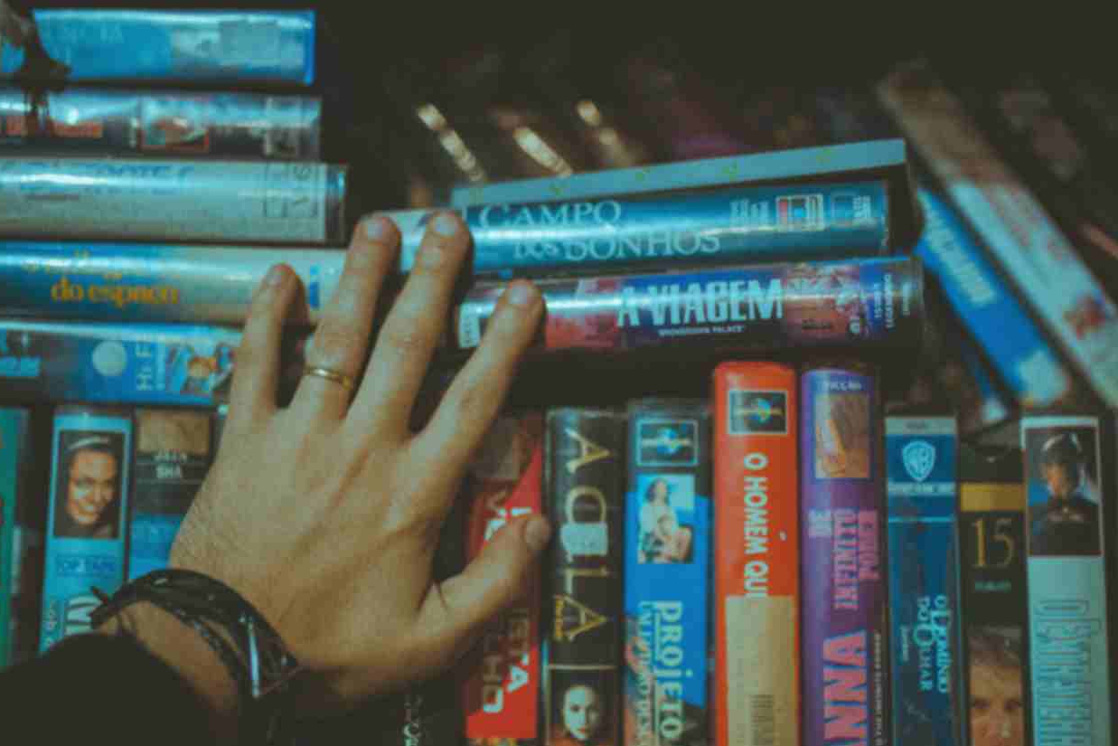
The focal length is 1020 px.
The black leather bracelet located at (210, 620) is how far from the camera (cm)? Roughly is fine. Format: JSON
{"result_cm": 36}

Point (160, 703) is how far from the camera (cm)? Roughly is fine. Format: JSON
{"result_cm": 33}

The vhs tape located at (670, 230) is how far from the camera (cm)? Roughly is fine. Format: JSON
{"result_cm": 42}

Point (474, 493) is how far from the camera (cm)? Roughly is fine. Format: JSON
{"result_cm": 40}

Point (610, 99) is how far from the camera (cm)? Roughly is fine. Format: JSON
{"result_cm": 52}

